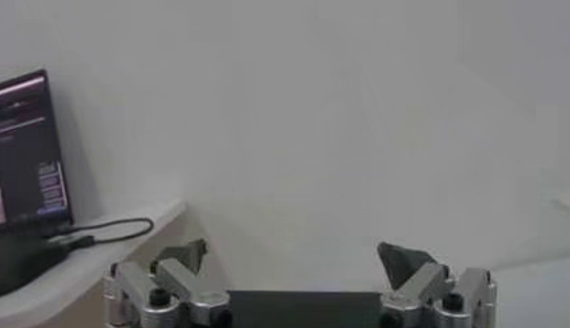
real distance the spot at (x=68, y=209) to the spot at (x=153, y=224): 20.6 centimeters
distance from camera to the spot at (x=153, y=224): 58.9 centimeters
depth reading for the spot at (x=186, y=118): 69.9 centimeters
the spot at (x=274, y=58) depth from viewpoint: 66.4 centimeters
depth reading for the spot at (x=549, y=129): 61.0 centimeters
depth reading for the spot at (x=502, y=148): 62.3 centimeters
